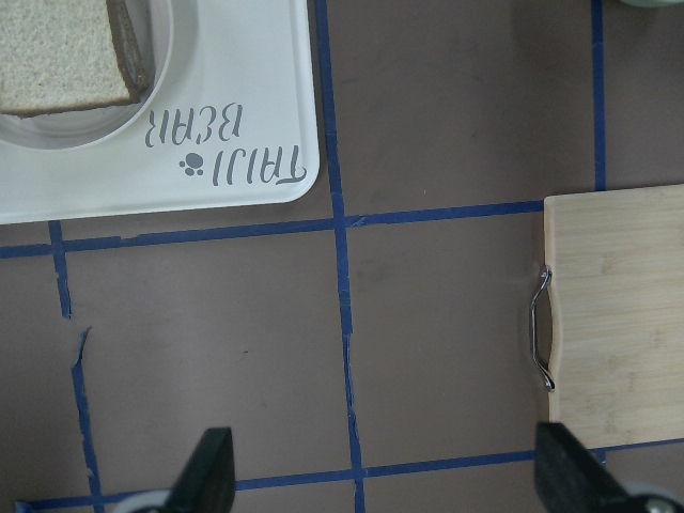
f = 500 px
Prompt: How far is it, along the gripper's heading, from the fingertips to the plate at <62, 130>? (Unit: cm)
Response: 27.0

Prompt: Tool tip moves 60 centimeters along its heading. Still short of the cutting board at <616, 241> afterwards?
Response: No.

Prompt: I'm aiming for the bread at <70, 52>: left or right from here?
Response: left

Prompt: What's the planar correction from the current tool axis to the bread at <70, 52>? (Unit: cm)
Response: left by 21.8 / up by 18.6

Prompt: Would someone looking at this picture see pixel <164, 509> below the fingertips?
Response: Yes.

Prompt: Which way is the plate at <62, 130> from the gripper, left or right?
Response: left

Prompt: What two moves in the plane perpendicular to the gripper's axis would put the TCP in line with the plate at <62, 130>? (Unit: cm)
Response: left by 24.8 / up by 13.4

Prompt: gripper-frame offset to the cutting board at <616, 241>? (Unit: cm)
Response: right by 22.8 / up by 4.0 / forward by 28.7

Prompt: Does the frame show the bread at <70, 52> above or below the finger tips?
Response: Above.

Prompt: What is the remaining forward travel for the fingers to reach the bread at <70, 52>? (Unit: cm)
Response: 23.2

